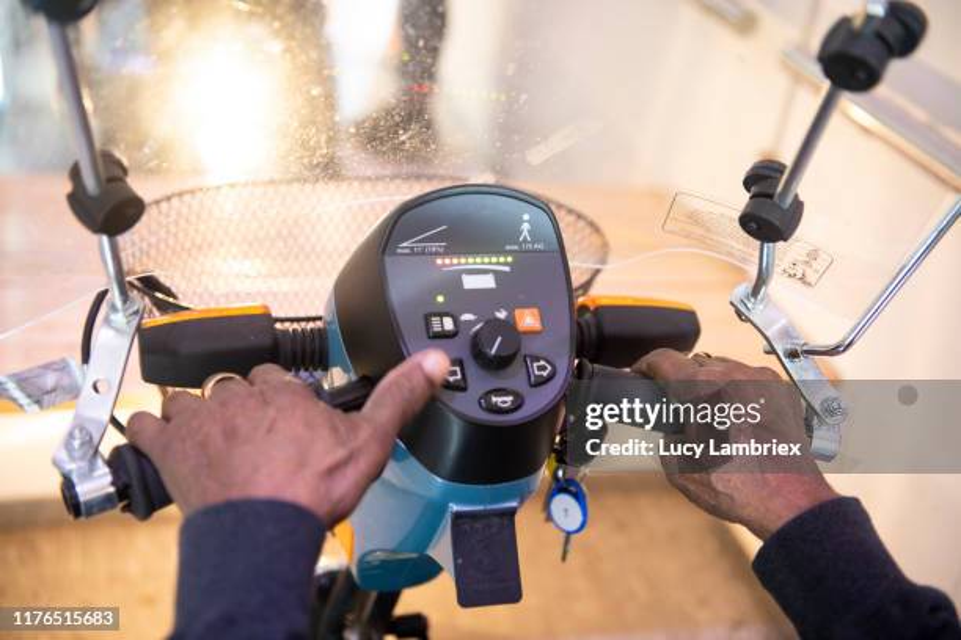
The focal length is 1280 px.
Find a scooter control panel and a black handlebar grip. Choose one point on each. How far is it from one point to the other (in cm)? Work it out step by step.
Scooter control panel: at (484, 298), depth ≈ 70.6 cm
Black handlebar grip: at (149, 482), depth ≈ 66.3 cm
Offset in the image plane ≈ 19.9 cm
Depth offset = 70.6 − 66.3 = 4.3 cm
Distance = √(offset in the image plane² + depth offset²) = √(19.9² + 4.3²) = 20.4 cm
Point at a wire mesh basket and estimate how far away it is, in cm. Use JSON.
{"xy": [289, 239], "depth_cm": 95.9}
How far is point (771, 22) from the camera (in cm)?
122.7
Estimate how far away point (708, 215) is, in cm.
82.2
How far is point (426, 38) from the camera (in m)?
0.980
